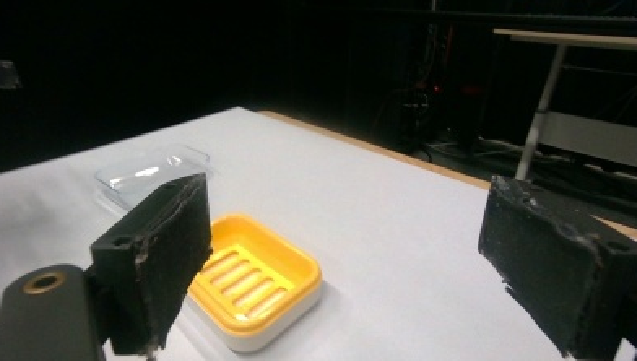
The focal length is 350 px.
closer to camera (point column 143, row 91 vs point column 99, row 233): point column 99, row 233
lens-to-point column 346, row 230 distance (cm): 40.4
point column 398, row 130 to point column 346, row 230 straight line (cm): 178.6
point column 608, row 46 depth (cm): 97.5
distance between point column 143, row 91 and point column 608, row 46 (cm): 122.5
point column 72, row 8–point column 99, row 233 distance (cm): 52.5
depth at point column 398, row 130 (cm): 209.8
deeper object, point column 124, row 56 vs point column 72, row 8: point column 124, row 56
